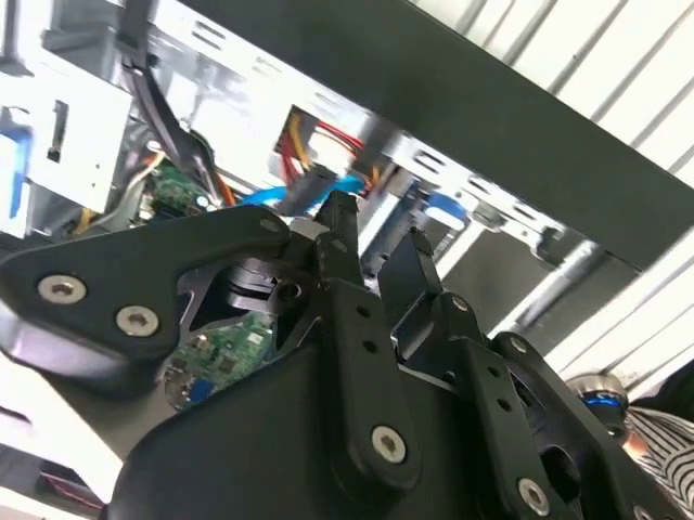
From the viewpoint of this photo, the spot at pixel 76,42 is 17.4 centimeters away.
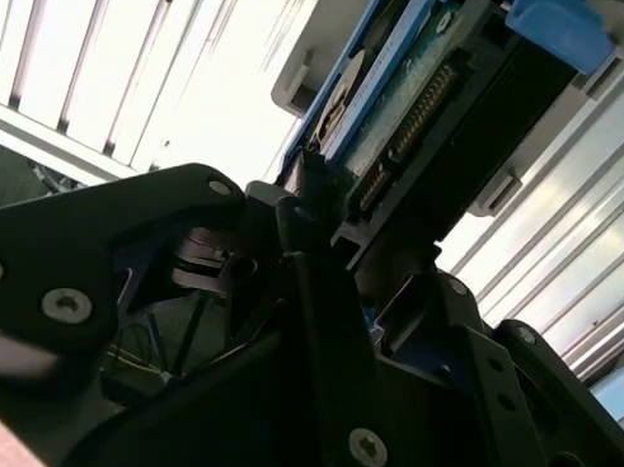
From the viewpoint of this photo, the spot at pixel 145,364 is 163.4 centimeters away.
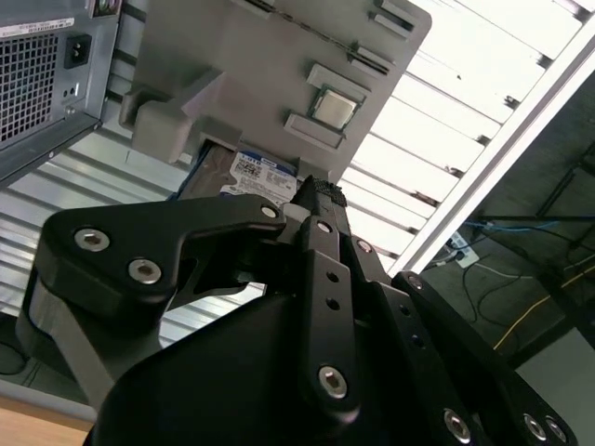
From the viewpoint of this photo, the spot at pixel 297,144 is 36.1 centimeters away.
